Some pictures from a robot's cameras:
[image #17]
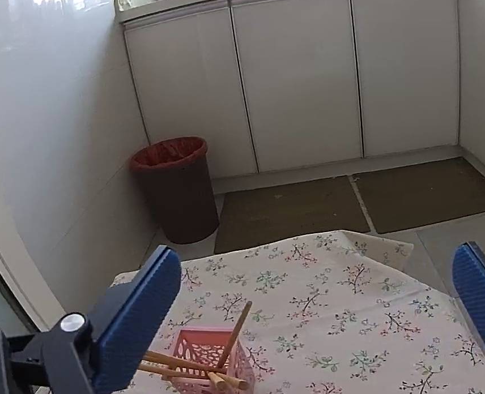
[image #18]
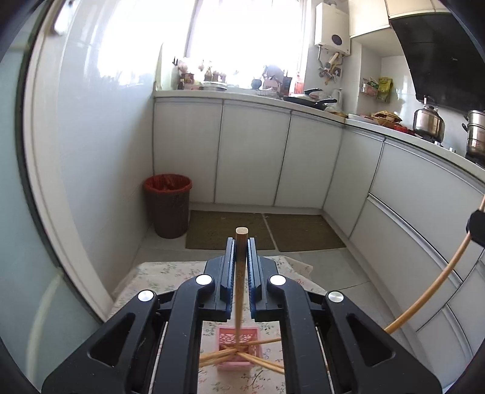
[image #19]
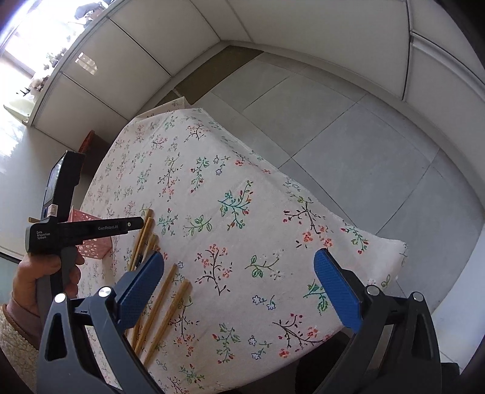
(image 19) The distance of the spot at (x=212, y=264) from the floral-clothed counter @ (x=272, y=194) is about 100mm.
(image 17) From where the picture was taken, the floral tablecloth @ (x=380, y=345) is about 408mm away.
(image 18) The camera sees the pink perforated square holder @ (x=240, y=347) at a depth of 238mm.
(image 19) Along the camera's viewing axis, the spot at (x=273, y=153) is 524mm out.
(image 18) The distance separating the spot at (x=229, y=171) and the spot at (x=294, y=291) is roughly 1076mm.
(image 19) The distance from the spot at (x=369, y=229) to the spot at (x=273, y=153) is 335mm.
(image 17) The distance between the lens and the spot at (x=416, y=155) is 1245mm.
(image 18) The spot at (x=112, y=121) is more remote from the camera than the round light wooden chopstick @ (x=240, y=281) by 378mm.
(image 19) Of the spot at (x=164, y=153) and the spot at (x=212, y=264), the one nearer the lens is the spot at (x=212, y=264).
